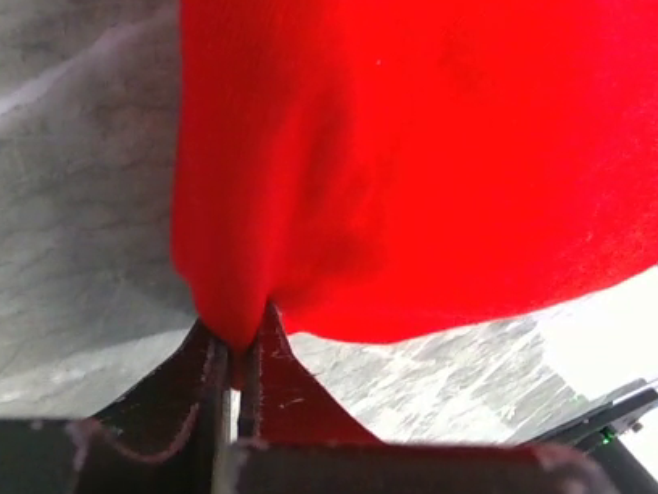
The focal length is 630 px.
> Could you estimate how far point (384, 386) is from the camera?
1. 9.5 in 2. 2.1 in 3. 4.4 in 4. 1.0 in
1
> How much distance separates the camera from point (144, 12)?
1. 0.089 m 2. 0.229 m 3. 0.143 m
1
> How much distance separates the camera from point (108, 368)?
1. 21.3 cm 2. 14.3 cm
2
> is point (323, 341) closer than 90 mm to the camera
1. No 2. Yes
1
